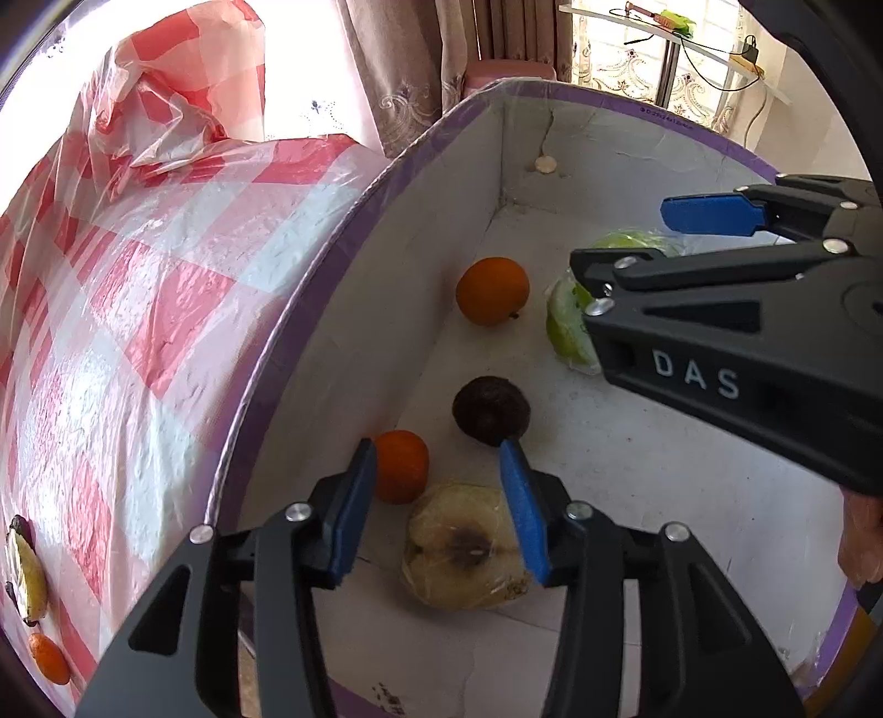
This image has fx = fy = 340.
How do I get the dark wrinkled fruit seen at (490,410) to the location of the white box seen at (381,309)? Answer in camera directions: left/right, up/down, forward/back.

2.0 in left; 1.9 in up; 1.0 in back.

For reaching the pale cut fruit seen at (463,546), does the bigger orange seen at (492,290) go up or down in the picture?

Down.

Would you say the dark wrinkled fruit seen at (490,410) is narrower than 0.65 in? (yes/no)

No.

For moving the small orange seen at (402,465) to the bigger orange seen at (492,290), state the direction in the image: up or down.

Up.

